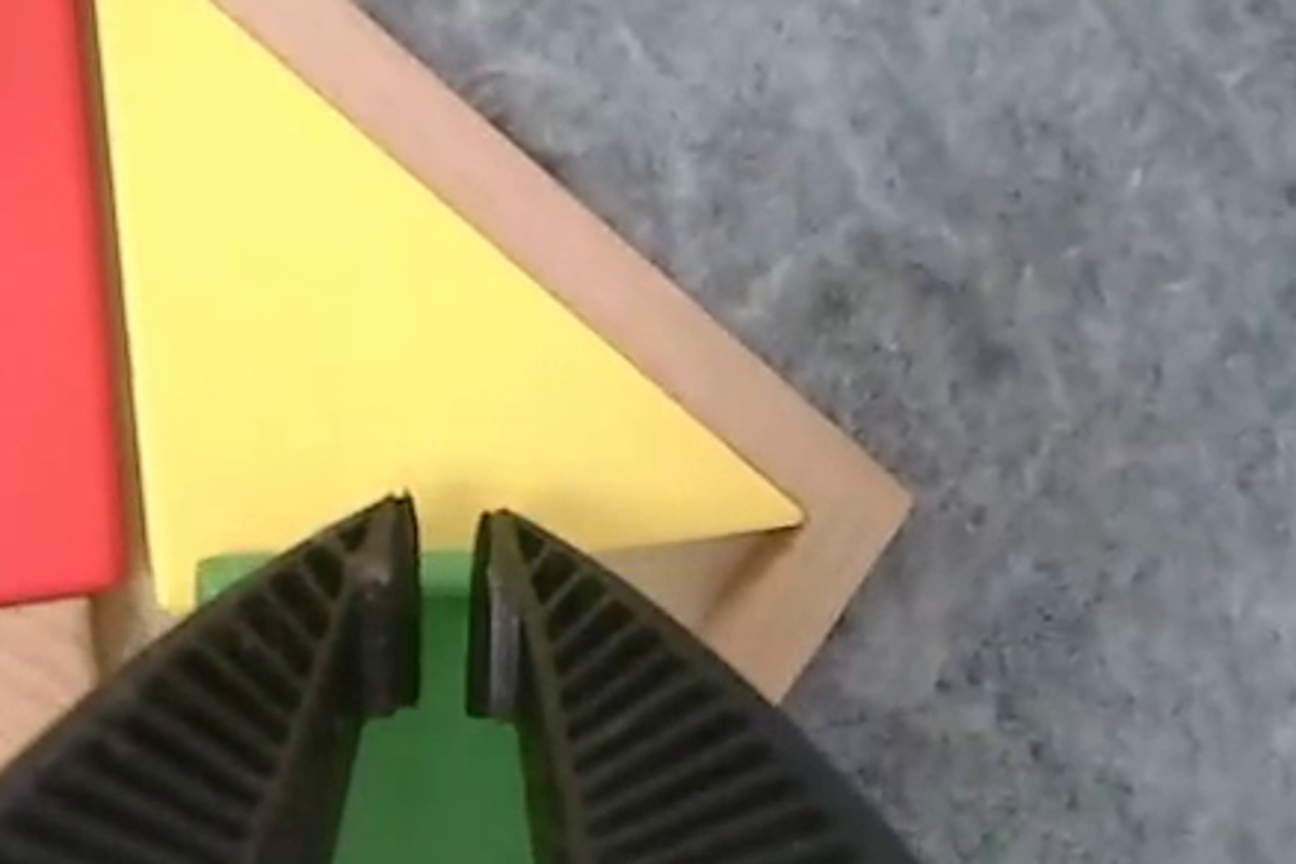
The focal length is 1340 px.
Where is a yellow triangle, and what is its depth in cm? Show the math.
Position in the image: (344, 347)
Edge pixels: (151, 558), (450, 210)
Apparent span = sqrt((450 - 151)**2 + (558 - 210)**2) = 459 px
Actual span ~ 4.5 cm
Depth = focal length * actual span / apparent span = 1340 * 4.5 / 459 = 13.1 cm
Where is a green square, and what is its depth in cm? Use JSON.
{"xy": [436, 835], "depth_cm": 12.6}
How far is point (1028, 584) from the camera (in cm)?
15.9
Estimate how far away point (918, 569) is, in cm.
15.6
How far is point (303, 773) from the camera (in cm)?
9.6
